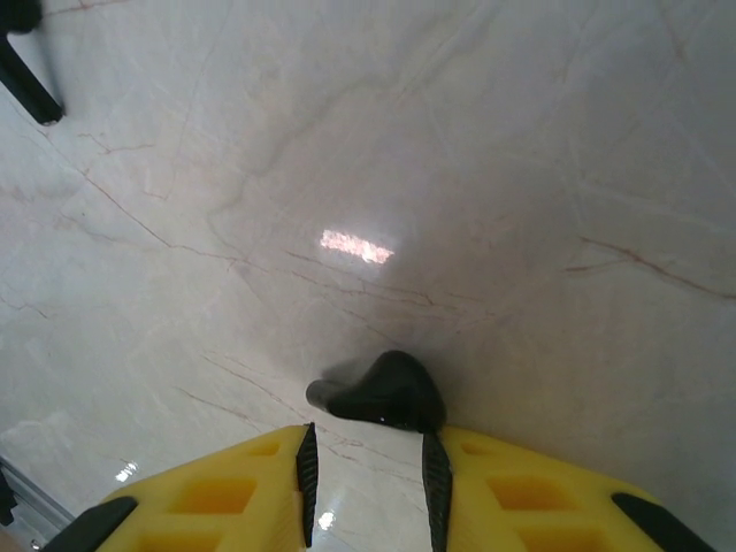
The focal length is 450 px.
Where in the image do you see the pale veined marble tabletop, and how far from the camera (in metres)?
[518,173], 0.063 metres

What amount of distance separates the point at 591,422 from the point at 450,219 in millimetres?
40

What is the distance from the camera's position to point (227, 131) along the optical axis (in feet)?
0.279

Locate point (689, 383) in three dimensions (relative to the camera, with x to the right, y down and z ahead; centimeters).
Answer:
(4.6, 1.5, 6.3)

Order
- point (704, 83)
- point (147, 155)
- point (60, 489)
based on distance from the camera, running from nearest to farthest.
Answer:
point (704, 83) → point (147, 155) → point (60, 489)

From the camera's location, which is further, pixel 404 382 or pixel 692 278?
pixel 404 382

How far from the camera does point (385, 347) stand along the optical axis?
0.088m

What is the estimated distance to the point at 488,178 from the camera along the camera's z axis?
6.5cm

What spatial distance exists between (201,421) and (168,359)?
2.2 cm

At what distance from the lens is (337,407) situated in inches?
3.32

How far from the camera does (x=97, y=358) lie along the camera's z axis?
154 mm

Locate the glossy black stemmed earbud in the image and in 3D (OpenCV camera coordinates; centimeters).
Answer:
(385, 393), at (0.4, 2.0, 7.9)

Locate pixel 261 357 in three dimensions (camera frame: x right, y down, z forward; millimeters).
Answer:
(-24, 19, 109)

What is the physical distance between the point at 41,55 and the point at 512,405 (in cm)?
12.6

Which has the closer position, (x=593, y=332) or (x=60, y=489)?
(x=593, y=332)

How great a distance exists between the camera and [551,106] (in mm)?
57

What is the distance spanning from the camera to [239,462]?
0.239 ft

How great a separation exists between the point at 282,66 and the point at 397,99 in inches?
0.83

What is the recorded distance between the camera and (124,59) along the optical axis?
9.0 centimetres
